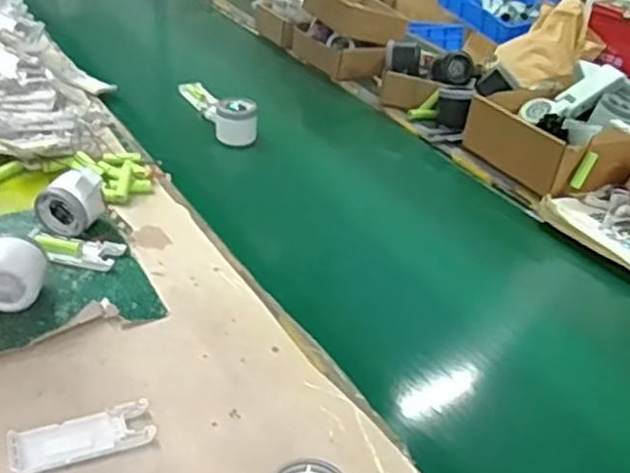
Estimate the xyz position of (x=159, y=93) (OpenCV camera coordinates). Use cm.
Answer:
(-45.1, -40.9, 207.1)

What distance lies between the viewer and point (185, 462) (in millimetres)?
511

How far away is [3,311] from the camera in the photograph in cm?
63.2

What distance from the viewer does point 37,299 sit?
25.47 inches

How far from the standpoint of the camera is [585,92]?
103.1cm

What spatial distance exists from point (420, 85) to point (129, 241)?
56.0 cm

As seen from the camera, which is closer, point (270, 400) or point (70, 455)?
point (70, 455)

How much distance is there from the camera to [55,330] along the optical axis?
610mm

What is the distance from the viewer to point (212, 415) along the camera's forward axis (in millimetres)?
552

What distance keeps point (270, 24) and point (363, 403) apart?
0.955 m

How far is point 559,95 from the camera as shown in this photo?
1042mm

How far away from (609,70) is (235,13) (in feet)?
2.621

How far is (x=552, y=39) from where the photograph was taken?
8.712ft

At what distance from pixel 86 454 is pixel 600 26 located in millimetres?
2604

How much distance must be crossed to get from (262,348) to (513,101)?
610 mm

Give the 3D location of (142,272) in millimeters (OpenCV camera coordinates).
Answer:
(-173, 36, 699)

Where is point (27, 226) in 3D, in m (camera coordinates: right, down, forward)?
(-0.311, -0.010, 0.760)

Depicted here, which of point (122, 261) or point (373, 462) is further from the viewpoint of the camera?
point (122, 261)

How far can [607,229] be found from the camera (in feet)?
2.729

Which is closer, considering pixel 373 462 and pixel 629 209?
pixel 373 462

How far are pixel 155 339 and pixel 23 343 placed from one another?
111 millimetres

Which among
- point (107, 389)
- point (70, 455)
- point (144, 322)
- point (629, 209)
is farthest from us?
point (629, 209)

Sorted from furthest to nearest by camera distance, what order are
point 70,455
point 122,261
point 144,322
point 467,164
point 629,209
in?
point 467,164
point 629,209
point 122,261
point 144,322
point 70,455
